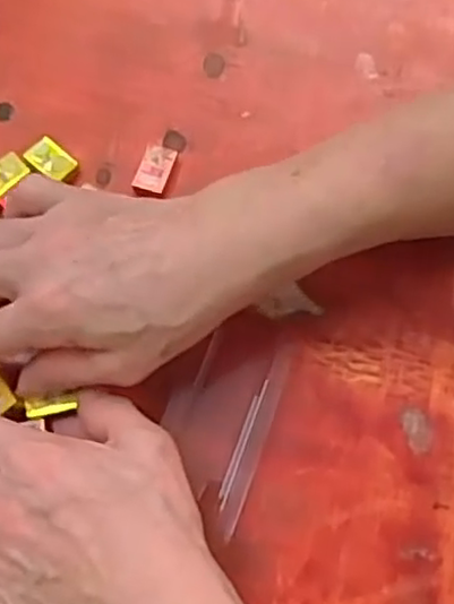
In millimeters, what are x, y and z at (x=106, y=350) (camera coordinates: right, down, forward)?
(-50, 20, 315)

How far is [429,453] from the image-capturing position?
0.356 metres

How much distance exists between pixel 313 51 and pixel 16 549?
0.987 ft

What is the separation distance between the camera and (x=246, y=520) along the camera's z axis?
1.122 ft

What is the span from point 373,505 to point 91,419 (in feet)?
0.433

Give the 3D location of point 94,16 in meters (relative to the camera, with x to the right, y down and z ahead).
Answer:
(-0.075, -0.161, 0.436)

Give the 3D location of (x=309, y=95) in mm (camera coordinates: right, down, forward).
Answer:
(44, -111, 420)

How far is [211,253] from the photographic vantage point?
313 millimetres

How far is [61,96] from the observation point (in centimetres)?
41.6

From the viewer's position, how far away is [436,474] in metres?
0.352

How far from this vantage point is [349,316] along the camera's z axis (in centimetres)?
37.6

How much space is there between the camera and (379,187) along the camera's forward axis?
1.033 ft

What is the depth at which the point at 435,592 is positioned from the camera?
332 millimetres

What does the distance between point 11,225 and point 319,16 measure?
0.220 meters

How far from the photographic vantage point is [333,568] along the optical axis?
0.336 meters
